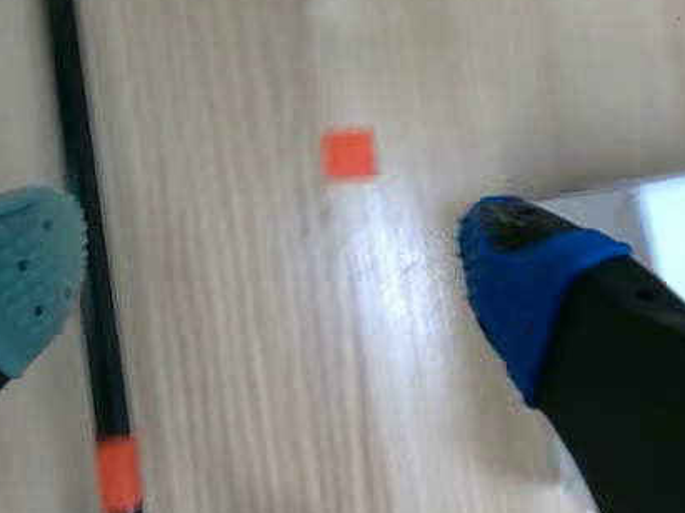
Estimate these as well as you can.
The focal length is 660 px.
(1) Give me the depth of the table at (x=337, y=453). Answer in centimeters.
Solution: 24.3
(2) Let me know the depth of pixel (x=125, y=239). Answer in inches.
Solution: 8.9
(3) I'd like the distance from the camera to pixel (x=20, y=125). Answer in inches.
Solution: 8.5
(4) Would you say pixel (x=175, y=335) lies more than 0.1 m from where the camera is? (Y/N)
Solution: Y.
